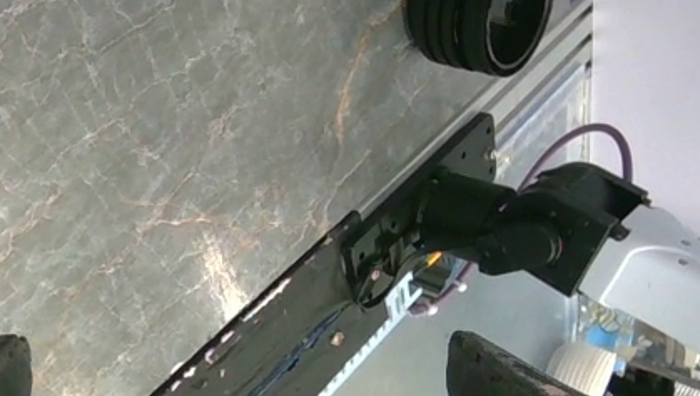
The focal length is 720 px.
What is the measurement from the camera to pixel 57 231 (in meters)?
0.330

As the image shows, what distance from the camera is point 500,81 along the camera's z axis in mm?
657

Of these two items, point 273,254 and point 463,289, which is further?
point 463,289

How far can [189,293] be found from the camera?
0.412 metres

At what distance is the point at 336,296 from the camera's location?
0.532 m

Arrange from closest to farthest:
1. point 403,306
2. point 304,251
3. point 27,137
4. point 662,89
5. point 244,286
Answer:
1. point 27,137
2. point 244,286
3. point 304,251
4. point 403,306
5. point 662,89

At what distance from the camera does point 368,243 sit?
533 mm

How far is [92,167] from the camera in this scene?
1.110ft

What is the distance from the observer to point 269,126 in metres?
0.432

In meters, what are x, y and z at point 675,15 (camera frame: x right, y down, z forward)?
(0.294, -0.165, 0.727)

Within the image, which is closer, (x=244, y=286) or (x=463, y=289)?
(x=244, y=286)

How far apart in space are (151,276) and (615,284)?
11.78 inches

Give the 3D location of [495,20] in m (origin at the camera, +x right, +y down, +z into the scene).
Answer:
(0.094, -0.118, 0.513)

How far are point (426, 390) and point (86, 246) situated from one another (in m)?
0.429

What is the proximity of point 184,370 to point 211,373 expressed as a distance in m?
0.022

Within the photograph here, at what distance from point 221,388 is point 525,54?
0.309m

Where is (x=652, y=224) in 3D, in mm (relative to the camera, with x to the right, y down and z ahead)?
(193, 19, 500)

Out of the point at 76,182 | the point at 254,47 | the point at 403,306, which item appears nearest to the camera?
the point at 76,182

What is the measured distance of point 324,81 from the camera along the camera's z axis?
1.526 ft

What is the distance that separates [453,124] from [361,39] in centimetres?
15.0

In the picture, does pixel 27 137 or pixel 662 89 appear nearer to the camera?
pixel 27 137

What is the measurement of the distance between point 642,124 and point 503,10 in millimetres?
358

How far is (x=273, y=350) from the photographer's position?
488mm
